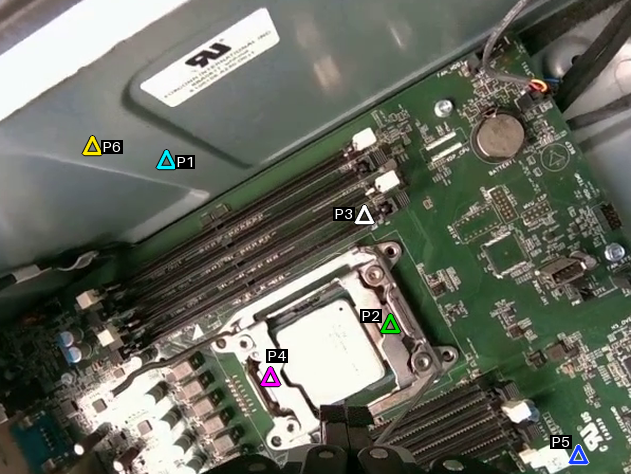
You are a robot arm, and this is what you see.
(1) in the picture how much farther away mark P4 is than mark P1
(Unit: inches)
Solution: 2.7
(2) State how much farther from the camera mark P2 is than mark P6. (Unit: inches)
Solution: 3.6
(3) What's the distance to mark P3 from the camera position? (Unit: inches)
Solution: 7.7
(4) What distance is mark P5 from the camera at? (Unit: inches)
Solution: 7.6
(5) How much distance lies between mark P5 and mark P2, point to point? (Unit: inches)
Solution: 4.3
